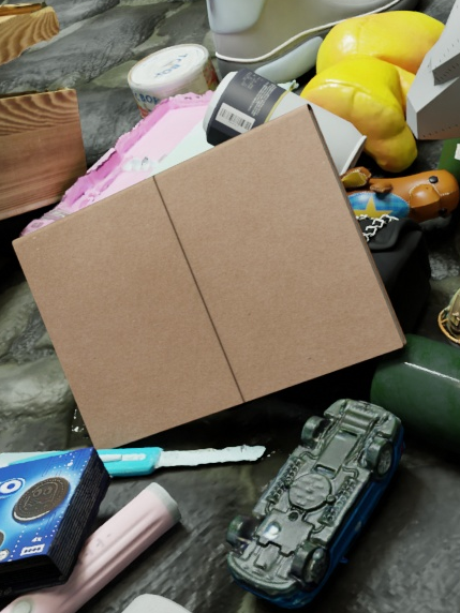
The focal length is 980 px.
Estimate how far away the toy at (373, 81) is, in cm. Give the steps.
Edge pixels: (415, 11), (383, 170)
Physical size ≈ 13.9 cm
Size in pixels = √((415 - 383)² + (170 - 11)²) = 162 px
Depth = focal length × physical size / size in pixels = 980 × 13.9 / 162 = 84.1 cm
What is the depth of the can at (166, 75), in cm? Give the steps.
Edge pixels: (130, 90), (211, 59)
Physical size ≈ 8.5 cm
Size in pixels = √((211 - 130)² + (90 - 59)²) = 87 px
Depth = focal length × physical size / size in pixels = 980 × 8.5 / 87 = 95.7 cm
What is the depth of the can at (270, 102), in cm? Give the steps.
Edge pixels: (212, 94), (354, 164)
Physical size ≈ 12.0 cm
Size in pixels = √((354 - 212)² + (164 - 94)²) = 158 px
Depth = focal length × physical size / size in pixels = 980 × 12.0 / 158 = 74.4 cm
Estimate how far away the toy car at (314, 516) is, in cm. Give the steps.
Edge pixels: (384, 408), (250, 592)
Physical size ≈ 11.8 cm
Size in pixels = √((384 - 250)² + (592 - 408)²) = 228 px
Depth = focal length × physical size / size in pixels = 980 × 11.8 / 228 = 50.7 cm
